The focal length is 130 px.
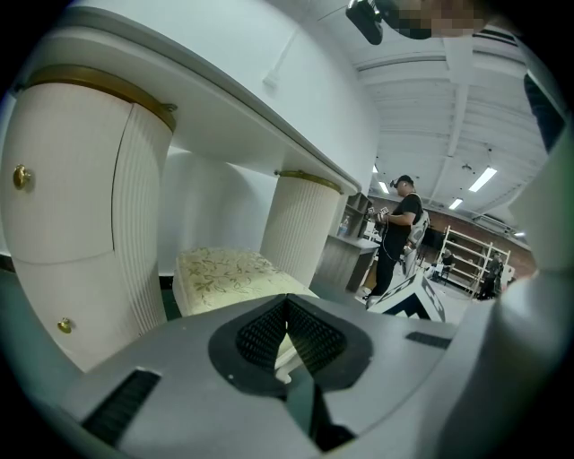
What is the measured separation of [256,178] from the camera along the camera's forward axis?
0.737 m

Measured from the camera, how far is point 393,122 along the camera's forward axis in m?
1.723

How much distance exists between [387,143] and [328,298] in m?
3.529

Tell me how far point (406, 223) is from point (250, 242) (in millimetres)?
1547

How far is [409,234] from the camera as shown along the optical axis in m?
1.245

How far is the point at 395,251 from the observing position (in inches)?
53.52

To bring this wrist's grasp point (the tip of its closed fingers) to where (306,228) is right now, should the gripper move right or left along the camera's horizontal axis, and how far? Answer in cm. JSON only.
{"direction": "right", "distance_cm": 6.3}

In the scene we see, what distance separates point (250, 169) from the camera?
2.206ft

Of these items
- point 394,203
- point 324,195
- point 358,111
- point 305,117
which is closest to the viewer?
point 324,195

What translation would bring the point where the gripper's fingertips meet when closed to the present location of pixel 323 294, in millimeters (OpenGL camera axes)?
(301, -498, -947)

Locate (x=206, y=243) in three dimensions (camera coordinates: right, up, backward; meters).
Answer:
(-0.425, -0.076, -0.661)

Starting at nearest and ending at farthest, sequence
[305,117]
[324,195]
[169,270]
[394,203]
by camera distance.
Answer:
[324,195] < [169,270] < [305,117] < [394,203]

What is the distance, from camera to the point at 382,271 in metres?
1.512

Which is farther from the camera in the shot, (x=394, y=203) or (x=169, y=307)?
(x=394, y=203)

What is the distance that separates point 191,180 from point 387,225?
1888mm

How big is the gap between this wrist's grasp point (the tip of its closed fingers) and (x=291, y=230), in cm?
39.0

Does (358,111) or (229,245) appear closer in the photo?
(229,245)

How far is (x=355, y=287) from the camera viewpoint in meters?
1.947

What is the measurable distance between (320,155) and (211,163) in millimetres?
527

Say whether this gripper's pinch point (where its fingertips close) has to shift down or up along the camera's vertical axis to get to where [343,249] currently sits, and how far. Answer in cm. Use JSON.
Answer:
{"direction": "down", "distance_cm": 15.8}

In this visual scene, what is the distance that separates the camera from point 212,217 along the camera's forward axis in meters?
0.641

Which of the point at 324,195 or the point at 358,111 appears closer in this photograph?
the point at 324,195

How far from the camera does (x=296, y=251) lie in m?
0.503

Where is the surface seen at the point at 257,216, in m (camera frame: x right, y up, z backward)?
(-0.177, 0.079, -0.824)

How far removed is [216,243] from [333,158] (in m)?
1.170

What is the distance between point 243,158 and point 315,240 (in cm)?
40.8

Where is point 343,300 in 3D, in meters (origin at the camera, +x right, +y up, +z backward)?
(0.494, -0.618, -1.039)
